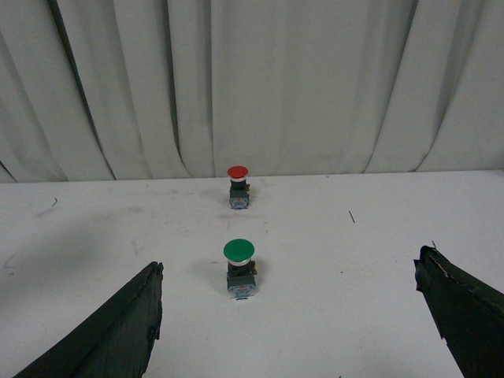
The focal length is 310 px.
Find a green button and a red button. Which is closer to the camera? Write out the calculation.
Green button: pixel (239, 250), depth: about 40.9 cm
Red button: pixel (237, 172), depth: about 56.0 cm
Compare the depths: 40.9 < 56.0
Closer: green button
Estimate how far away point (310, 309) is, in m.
0.402
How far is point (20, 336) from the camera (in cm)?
38.2
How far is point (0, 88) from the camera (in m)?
0.586
